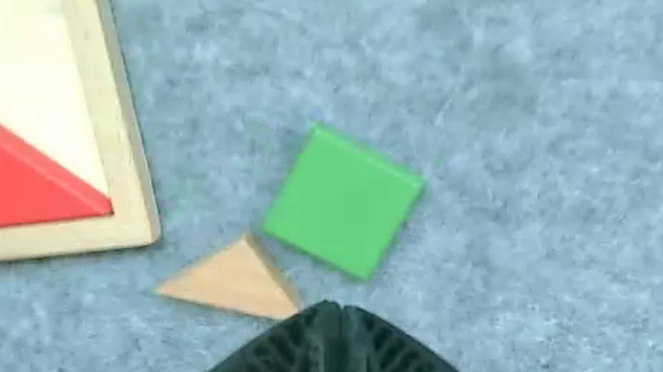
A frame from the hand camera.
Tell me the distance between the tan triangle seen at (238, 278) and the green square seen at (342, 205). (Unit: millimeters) 38 mm
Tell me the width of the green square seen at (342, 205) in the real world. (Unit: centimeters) 3.4 cm
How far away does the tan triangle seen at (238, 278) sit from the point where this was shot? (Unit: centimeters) 19.0 cm
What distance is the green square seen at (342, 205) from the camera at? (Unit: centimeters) 18.3 cm
